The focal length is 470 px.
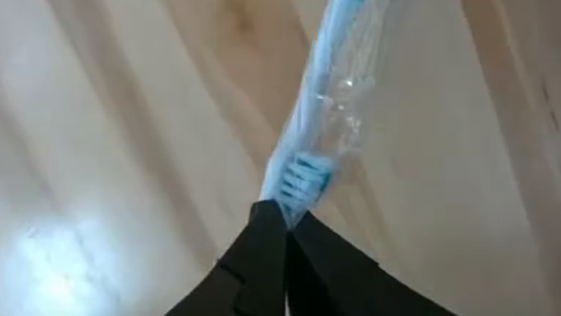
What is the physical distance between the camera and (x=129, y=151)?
0.186m

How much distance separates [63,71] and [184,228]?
0.080 meters

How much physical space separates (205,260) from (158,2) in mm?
108

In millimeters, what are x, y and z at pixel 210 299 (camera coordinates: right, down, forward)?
(-10, 19, 64)

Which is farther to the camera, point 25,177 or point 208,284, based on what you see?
point 25,177

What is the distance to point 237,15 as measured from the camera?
0.491 ft

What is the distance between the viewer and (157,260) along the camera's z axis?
0.210 m

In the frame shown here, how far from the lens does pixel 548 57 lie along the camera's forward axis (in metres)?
0.134

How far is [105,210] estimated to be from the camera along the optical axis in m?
0.205

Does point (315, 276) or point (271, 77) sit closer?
point (315, 276)

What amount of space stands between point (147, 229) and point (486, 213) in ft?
0.439

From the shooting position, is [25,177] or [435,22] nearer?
[435,22]

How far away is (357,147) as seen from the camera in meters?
0.161

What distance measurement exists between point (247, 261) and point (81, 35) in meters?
0.129

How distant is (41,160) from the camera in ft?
0.657

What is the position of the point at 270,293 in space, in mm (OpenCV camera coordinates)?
(-2, 19, 67)

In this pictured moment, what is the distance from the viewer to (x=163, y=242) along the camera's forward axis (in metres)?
0.204
